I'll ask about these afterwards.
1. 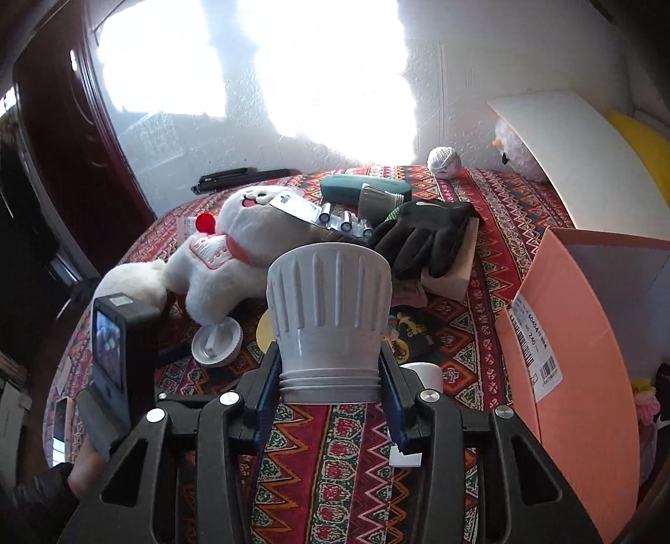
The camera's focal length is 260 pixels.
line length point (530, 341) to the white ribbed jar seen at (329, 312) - 18.8 cm
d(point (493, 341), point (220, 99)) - 77.9 cm
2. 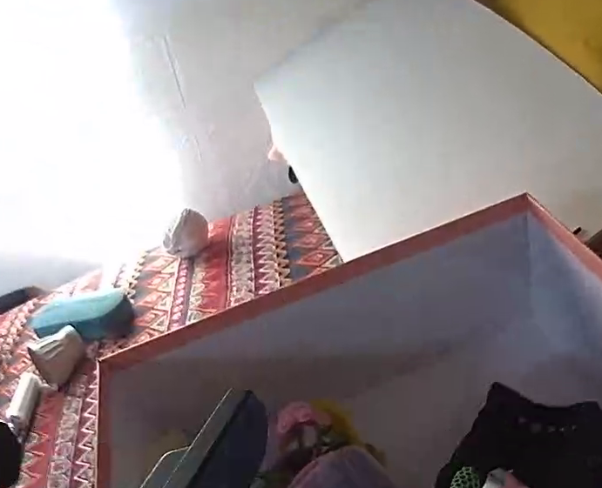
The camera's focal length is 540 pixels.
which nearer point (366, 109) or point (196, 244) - point (366, 109)
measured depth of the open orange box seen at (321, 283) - 37.7 cm
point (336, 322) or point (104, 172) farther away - point (104, 172)
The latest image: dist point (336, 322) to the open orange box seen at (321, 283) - 3.5 cm
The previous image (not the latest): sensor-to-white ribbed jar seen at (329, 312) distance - 9.8 cm
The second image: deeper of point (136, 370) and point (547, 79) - point (547, 79)
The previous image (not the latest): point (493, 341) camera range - 22.3 cm
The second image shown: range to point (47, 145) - 80.2 cm
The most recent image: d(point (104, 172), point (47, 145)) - 11.2 cm
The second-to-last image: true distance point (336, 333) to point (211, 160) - 77.3 cm
